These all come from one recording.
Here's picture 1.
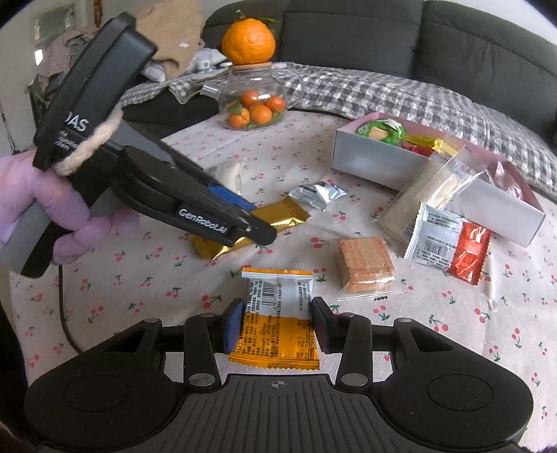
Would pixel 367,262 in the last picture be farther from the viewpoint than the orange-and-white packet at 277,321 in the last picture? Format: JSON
{"answer": true}

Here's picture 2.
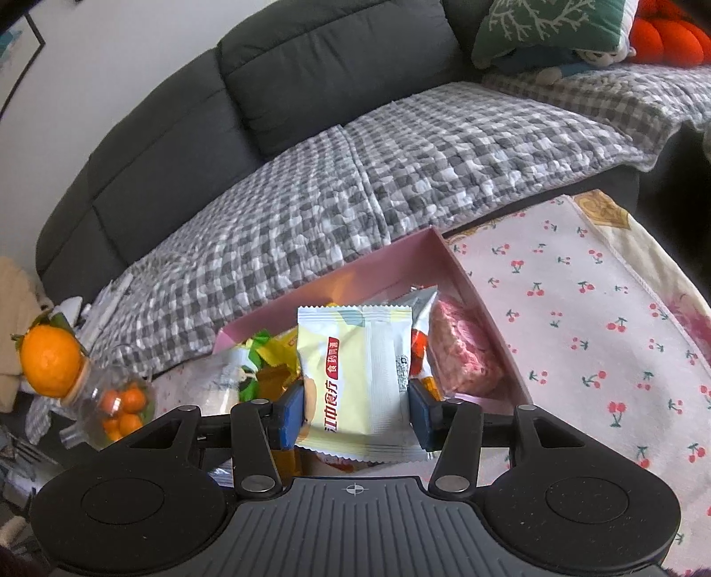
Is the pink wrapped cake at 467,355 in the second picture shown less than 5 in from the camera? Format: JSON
{"answer": false}

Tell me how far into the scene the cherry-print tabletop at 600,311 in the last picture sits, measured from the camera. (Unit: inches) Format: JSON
{"answer_in": 7.9}

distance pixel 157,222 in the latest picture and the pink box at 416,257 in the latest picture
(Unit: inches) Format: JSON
{"answer_in": 32.3}

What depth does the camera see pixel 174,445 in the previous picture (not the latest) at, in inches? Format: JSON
{"answer_in": 1.4}

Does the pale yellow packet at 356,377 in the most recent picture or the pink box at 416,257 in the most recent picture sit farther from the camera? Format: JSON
{"answer": "pink box"}

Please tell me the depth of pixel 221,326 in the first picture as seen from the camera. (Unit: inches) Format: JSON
{"answer_in": 3.7}

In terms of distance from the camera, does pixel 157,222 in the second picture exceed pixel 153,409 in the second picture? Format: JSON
{"answer": true}

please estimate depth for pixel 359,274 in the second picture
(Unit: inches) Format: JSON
{"answer_in": 12.4}

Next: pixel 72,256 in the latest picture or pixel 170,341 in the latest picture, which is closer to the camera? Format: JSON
{"answer": "pixel 170,341 in the latest picture"}

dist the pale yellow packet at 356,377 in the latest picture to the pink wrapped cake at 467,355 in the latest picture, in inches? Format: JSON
{"answer_in": 3.4}

